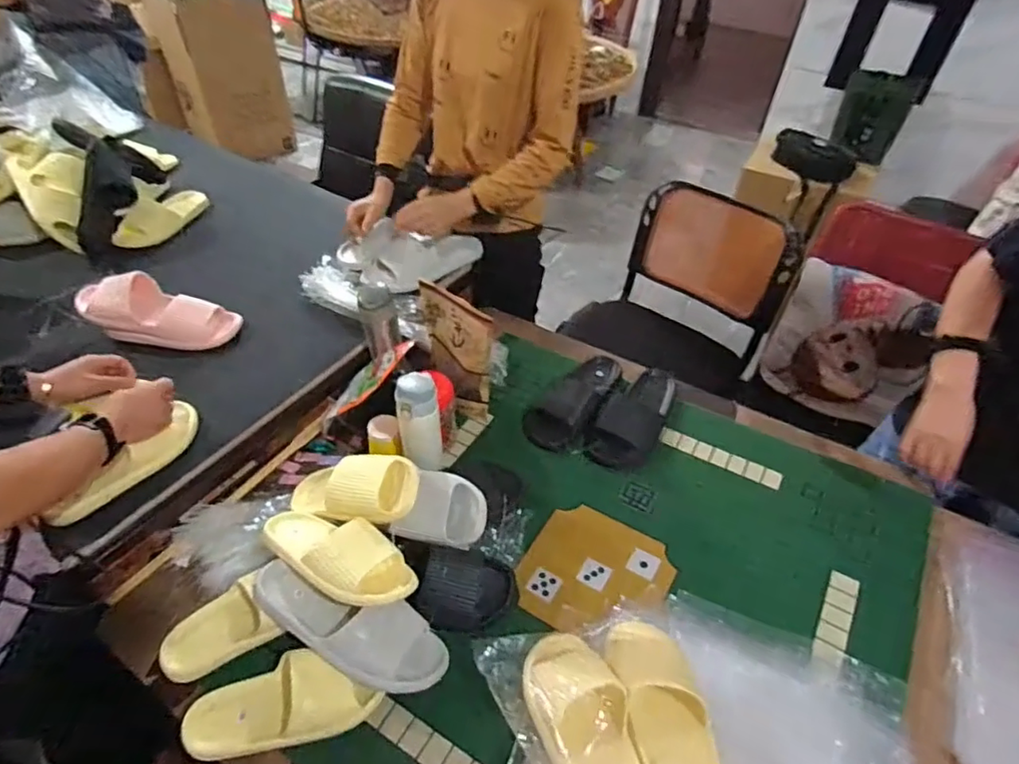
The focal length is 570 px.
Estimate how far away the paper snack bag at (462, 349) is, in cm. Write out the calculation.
Edge pixels: (444, 288), (470, 414)
Actual size parallel to the image plane ≈ 23.9 cm
Apparent size = √((470 - 444)² + (414 - 288)²) = 129 px
Depth = focal length × actual size / apparent size = 570 × 23.9 / 129 = 105.6 cm
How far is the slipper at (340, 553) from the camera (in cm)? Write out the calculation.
Edge pixels: (287, 511), (397, 601)
Actual size parallel to the image plane ≈ 19.5 cm
Apparent size = √((397 - 287)² + (601 - 511)²) = 142 px
Depth = focal length × actual size / apparent size = 570 × 19.5 / 142 = 78.3 cm
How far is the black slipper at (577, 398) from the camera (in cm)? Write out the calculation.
Edge pixels: (599, 356), (545, 450)
Actual size parallel to the image plane ≈ 21.4 cm
Apparent size = √((599 - 545)² + (450 - 356)²) = 108 px
Depth = focal length × actual size / apparent size = 570 × 21.4 / 108 = 112.9 cm
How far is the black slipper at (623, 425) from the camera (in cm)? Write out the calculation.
Edge pixels: (660, 371), (605, 467)
Actual size parallel to the image plane ≈ 21.5 cm
Apparent size = √((660 - 605)² + (467 - 371)²) = 111 px
Depth = focal length × actual size / apparent size = 570 × 21.5 / 111 = 110.4 cm
